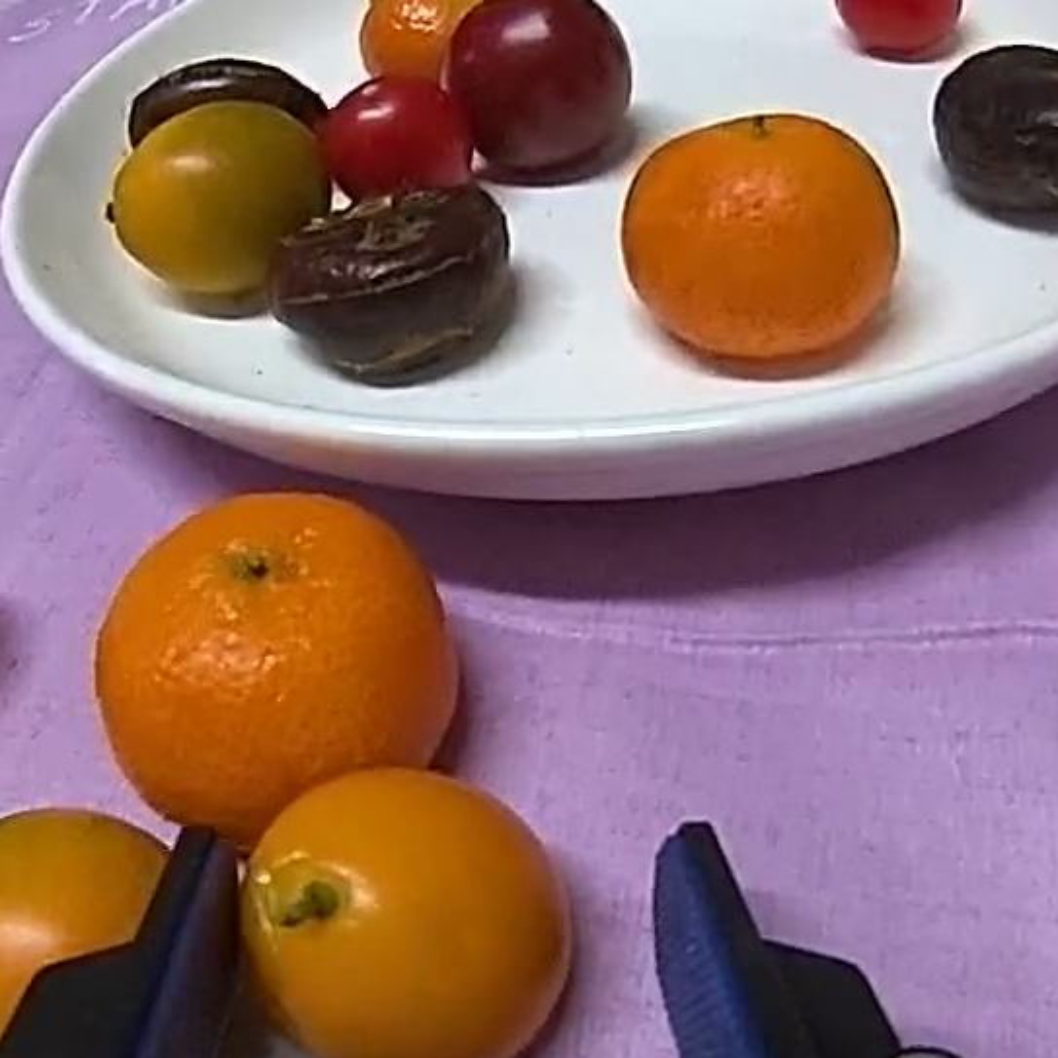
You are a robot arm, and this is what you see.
Question: If you crop this photo a little at a time from the bottom edge, which of the large mandarin at [279, 659] or the small orange at [406, 932] gets cut off first?
Answer: The small orange.

Question: Which direction, left or right, would a camera pan that heads toward the large mandarin at [279, 659]?
Answer: Left.

Question: To drag the large mandarin at [279, 659] toward the centre of the photo, which way should it be pulled, left or right?
Answer: Right.

